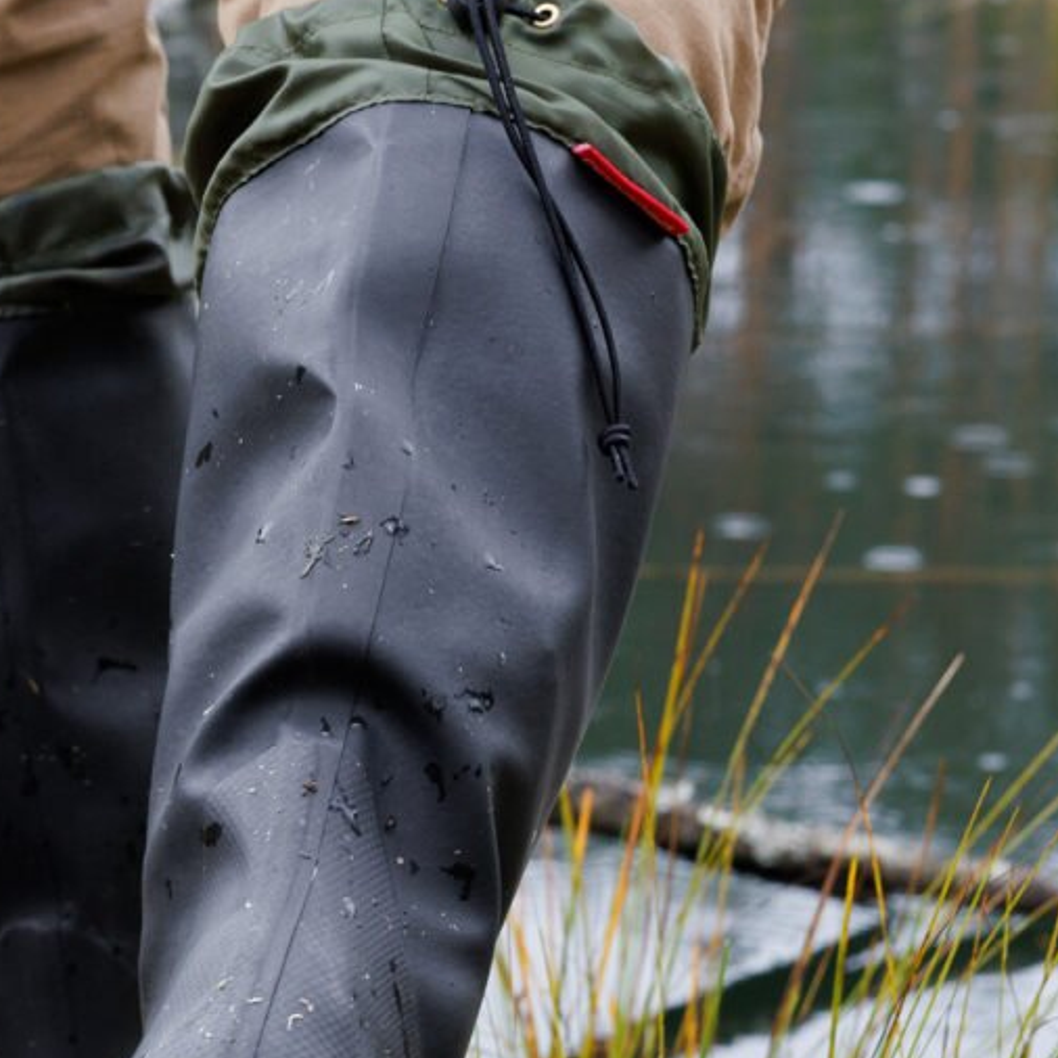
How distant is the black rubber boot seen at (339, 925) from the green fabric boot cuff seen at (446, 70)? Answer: 0.25m
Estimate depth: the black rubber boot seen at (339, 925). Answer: 1.24m
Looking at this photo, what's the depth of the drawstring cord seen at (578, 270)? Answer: 1.32m
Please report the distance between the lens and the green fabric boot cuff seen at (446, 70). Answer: 1.32m
